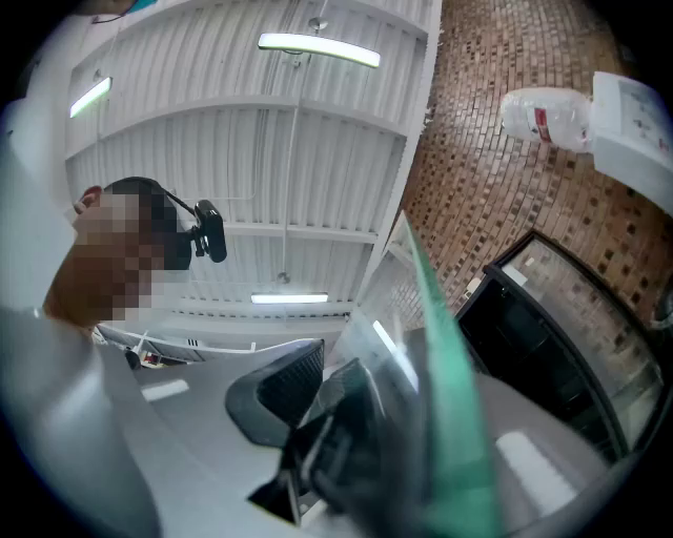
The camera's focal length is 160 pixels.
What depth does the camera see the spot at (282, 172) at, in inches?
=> ~68.3 inches
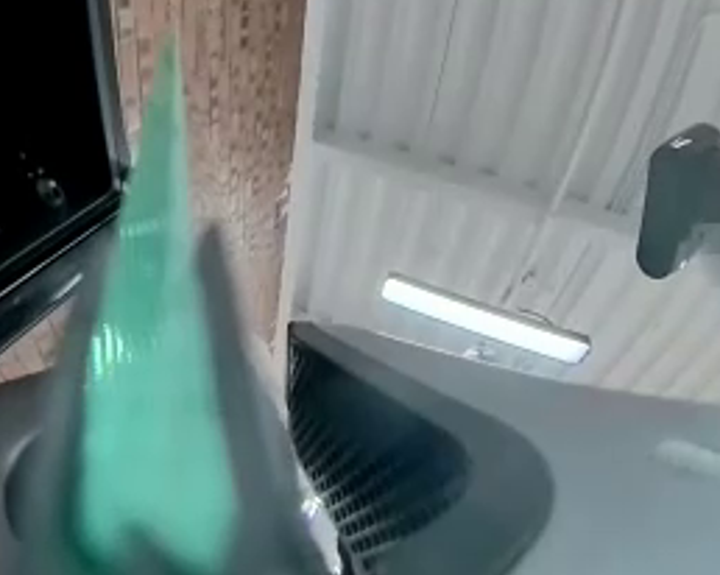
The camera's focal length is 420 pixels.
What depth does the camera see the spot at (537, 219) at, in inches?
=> ~88.4 inches
